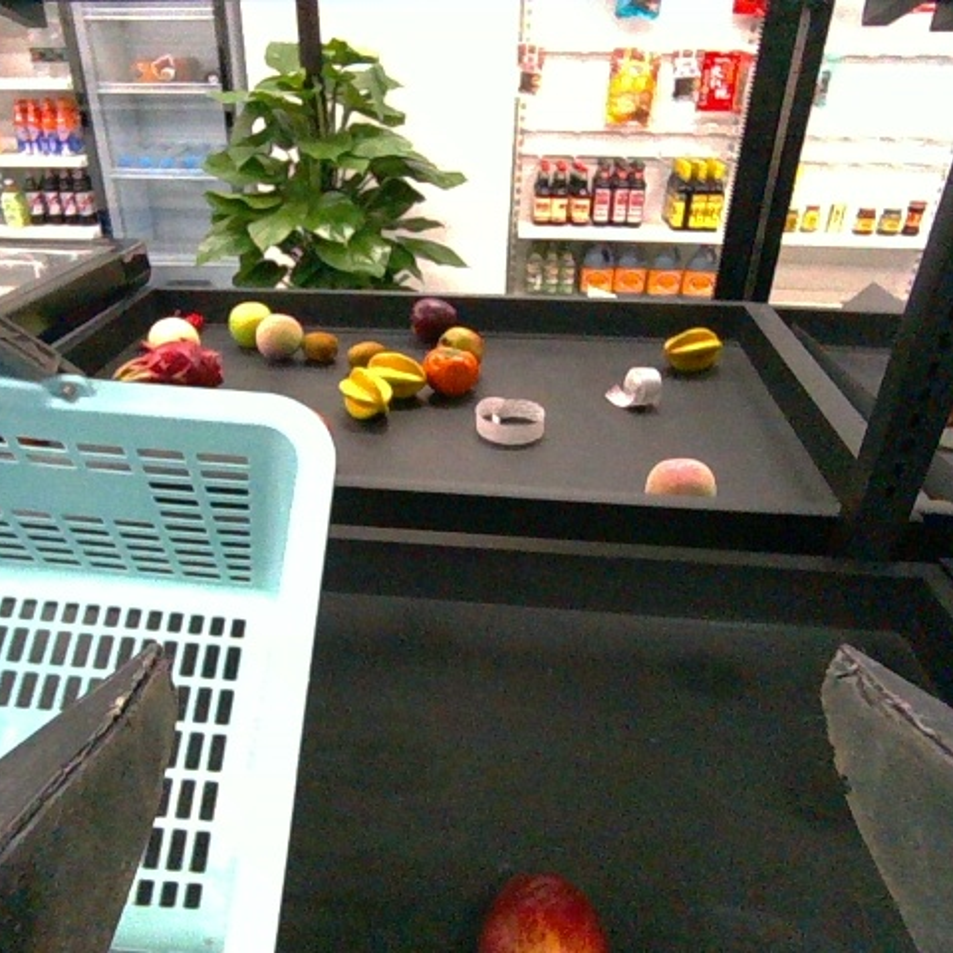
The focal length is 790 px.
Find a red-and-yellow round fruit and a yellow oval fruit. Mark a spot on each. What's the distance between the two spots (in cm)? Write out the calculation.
Red-and-yellow round fruit: pixel (539, 918), depth ≈ 46.9 cm
Yellow oval fruit: pixel (398, 370), depth ≈ 123.9 cm
Offset in the image plane ≈ 45.1 cm
Depth offset = 123.9 - 46.9 = 77.0 cm
Distance = √(offset in the image plane² + depth offset²) = √(45.1² + 77.0²) = 89.2 cm
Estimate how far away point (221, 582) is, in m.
0.510
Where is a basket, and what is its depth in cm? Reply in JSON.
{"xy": [38, 437], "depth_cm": 38.7}
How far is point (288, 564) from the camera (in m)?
0.336
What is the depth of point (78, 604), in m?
0.507
